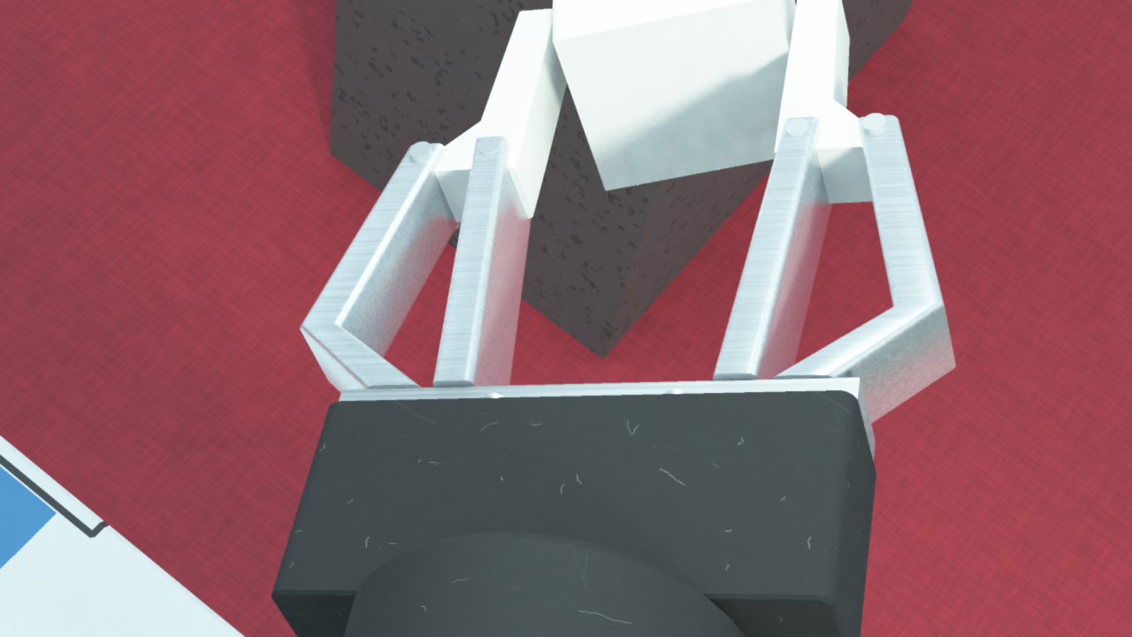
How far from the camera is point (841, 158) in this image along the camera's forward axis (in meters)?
0.401

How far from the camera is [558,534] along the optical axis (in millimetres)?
349

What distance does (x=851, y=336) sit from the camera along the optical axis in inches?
14.39

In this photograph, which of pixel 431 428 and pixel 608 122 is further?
pixel 608 122

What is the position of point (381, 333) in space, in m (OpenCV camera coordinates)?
(-0.037, 0.003, 0.415)

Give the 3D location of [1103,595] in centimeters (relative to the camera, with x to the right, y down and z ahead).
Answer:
(41.3, 21.3, 159.7)

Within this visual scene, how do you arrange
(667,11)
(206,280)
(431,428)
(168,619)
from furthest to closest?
(206,280) → (168,619) → (667,11) → (431,428)

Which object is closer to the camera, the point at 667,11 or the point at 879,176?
the point at 879,176

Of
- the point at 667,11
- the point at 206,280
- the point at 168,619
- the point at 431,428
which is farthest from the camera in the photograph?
the point at 206,280

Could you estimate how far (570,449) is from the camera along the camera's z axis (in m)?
0.360

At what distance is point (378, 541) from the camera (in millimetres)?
358

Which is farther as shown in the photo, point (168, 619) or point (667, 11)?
point (168, 619)

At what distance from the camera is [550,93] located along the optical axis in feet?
1.455

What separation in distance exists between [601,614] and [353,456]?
0.074 m

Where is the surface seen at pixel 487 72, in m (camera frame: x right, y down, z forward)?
(-0.054, -0.170, 1.431)

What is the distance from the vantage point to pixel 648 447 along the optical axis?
356 millimetres

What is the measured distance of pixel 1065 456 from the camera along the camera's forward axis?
164.7 cm

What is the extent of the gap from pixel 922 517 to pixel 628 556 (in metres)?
1.315

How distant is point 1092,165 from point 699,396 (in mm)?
1486

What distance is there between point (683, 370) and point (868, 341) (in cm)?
127.7

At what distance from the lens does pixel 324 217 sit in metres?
1.662

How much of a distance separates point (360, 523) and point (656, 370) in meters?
1.279

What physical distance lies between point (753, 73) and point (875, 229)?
4.307 feet
